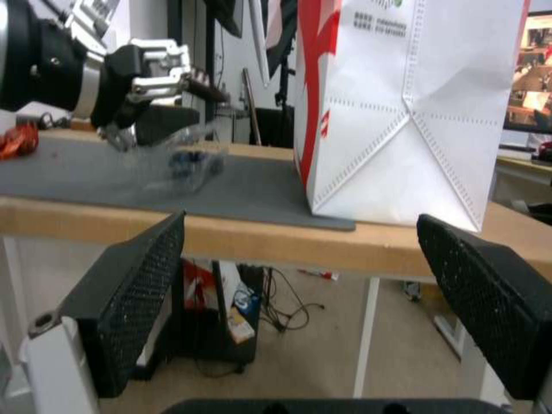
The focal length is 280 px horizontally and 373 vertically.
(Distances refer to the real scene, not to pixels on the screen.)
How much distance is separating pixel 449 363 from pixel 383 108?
1590 millimetres

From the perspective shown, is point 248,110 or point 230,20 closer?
point 230,20

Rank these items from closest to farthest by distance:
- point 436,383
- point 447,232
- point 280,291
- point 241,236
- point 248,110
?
point 447,232
point 241,236
point 436,383
point 280,291
point 248,110

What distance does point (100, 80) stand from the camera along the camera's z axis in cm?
28.6

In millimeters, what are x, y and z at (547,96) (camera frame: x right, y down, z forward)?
(1095, -348, 1106)

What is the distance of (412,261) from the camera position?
272 mm

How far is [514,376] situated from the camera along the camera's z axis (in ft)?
0.244

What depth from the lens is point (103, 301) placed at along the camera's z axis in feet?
0.227

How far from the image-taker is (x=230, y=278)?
4.742 feet

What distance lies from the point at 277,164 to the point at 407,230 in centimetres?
36.6

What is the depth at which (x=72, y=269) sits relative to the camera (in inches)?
43.16

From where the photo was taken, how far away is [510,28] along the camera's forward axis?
0.911ft

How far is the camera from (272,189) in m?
0.420

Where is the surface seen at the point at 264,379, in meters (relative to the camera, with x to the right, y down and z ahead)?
(-0.049, 0.564, 1.244)

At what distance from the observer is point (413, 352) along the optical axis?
1508mm

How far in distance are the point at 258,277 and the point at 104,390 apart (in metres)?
1.684

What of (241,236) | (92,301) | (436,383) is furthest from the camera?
(436,383)

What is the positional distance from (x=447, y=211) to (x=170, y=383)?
1185mm

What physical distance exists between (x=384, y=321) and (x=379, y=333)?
0.118 m

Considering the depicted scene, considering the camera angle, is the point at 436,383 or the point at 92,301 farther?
the point at 436,383

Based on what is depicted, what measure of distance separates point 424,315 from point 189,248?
6.231 feet

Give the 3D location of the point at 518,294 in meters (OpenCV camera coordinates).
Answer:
(0.066, 0.017, 0.075)

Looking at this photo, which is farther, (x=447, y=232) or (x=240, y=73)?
(x=240, y=73)
